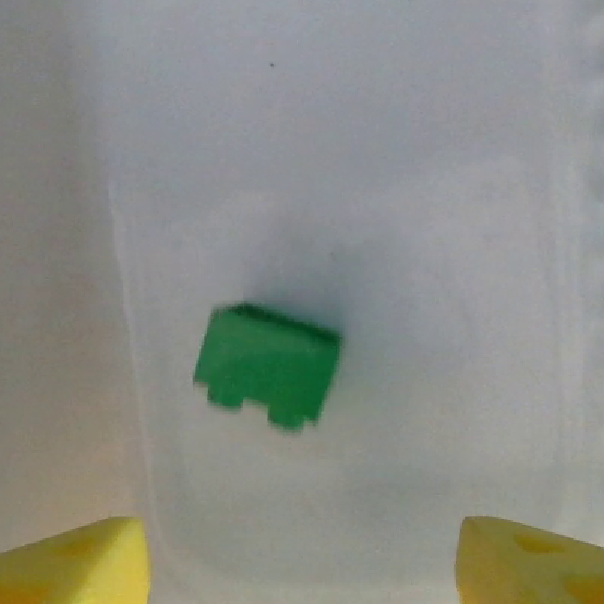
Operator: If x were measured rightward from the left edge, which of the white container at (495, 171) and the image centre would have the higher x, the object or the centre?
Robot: The object
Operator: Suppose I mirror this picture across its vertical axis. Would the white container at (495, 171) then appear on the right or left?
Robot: Left
